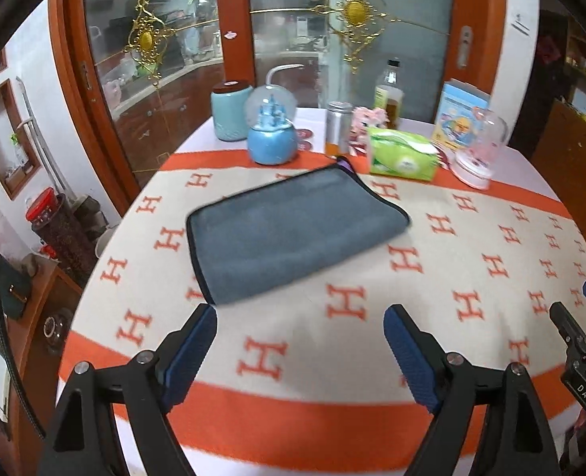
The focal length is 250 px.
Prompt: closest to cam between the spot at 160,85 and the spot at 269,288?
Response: the spot at 269,288

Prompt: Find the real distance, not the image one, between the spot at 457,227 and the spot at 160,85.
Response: 1.031 m

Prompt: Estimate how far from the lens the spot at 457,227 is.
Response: 0.356 m

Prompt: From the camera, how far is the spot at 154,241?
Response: 0.353 m

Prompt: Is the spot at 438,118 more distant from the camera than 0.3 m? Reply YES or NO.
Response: YES

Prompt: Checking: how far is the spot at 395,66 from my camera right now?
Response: 0.461 m

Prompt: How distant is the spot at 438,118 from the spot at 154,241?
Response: 0.720 m

